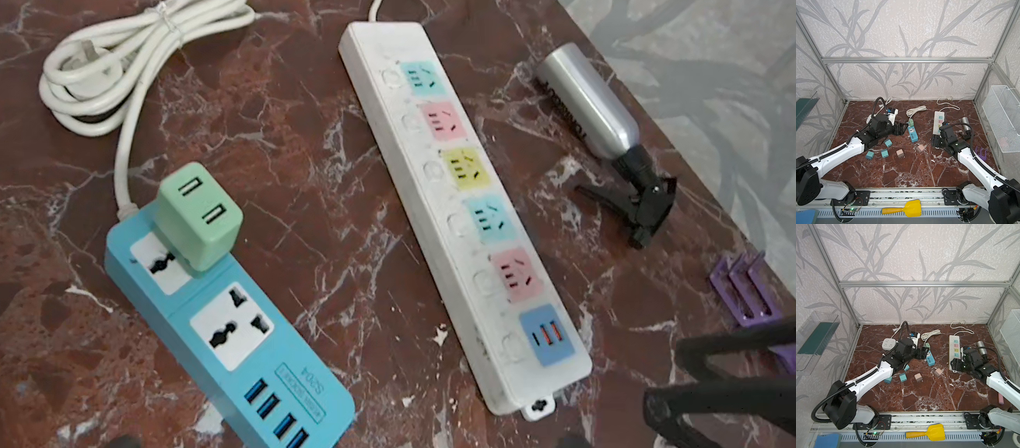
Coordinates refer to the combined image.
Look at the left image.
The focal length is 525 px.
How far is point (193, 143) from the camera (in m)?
0.37
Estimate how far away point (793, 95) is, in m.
0.55
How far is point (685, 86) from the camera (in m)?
0.63
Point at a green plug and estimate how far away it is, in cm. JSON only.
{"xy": [198, 218], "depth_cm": 25.7}
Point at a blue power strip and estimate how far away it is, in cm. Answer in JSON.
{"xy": [230, 349], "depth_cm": 27.7}
